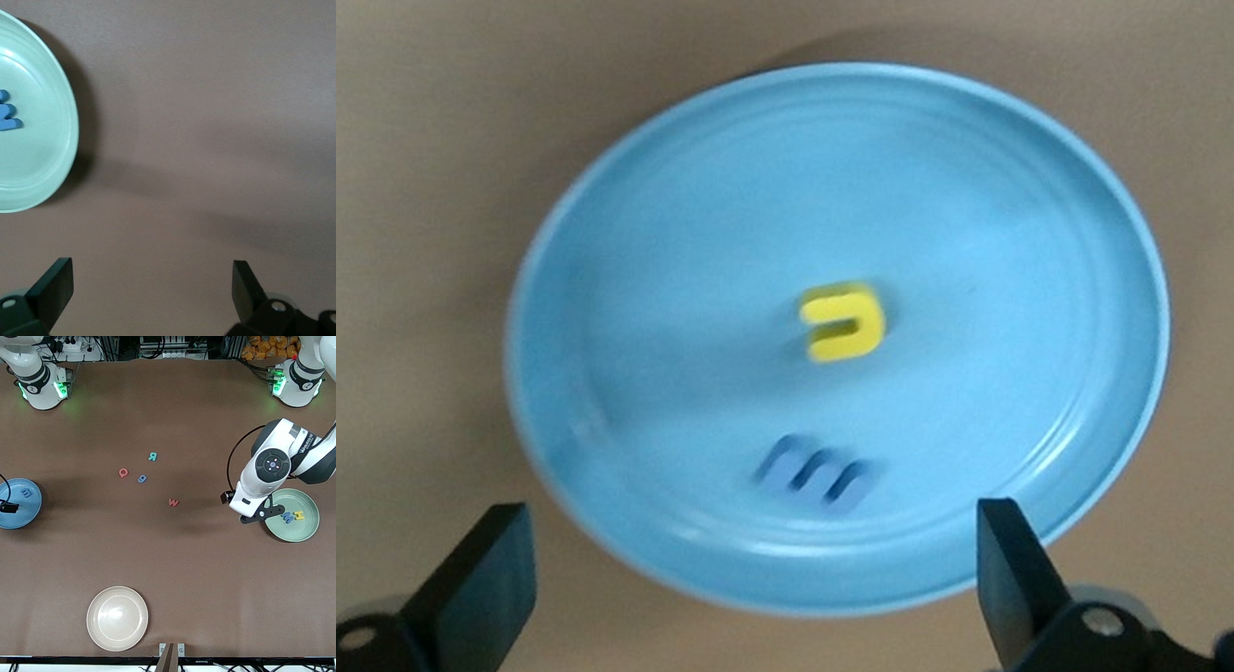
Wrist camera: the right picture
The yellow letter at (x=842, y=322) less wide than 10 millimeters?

No.

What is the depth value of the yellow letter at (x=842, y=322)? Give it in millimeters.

241 millimeters.

